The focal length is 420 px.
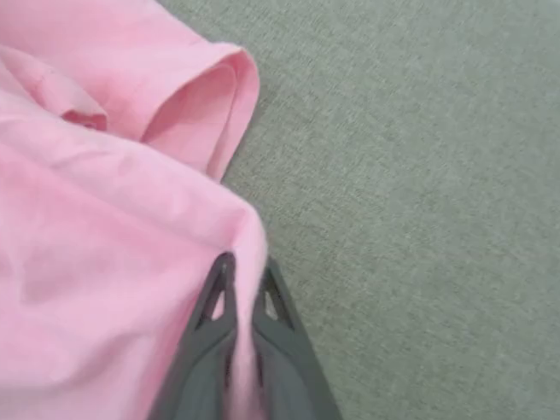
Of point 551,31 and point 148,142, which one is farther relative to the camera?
point 551,31

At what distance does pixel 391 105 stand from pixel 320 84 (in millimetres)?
34

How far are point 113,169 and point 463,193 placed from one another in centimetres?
14.8

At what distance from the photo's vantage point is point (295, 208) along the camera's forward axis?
0.554ft

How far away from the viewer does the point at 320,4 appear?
20.8 centimetres

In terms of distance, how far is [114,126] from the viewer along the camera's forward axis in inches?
5.77

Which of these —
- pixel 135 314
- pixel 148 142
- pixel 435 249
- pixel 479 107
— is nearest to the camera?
pixel 135 314

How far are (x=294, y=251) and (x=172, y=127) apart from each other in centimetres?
6.6

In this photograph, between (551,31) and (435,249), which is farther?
(551,31)

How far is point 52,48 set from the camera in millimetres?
159

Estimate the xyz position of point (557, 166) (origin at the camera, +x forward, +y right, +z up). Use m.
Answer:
(0.210, 0.132, 0.020)

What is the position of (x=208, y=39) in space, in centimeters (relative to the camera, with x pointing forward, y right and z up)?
(18.5, -3.1, 7.3)

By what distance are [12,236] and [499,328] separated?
0.595 feet

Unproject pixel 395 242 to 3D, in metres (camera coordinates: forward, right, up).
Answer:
(0.175, 0.047, -0.013)

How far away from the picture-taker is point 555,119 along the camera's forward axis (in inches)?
8.70

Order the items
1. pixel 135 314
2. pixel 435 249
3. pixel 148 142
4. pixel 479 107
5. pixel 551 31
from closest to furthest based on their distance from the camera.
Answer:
pixel 135 314, pixel 148 142, pixel 435 249, pixel 479 107, pixel 551 31

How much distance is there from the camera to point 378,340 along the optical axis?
0.161 m

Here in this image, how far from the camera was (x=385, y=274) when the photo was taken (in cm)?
16.9

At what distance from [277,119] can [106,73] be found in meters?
0.069

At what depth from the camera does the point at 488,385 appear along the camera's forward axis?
0.546 ft

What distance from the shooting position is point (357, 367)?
0.156 meters

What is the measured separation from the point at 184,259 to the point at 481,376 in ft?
0.422

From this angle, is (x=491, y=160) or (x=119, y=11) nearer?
(x=119, y=11)
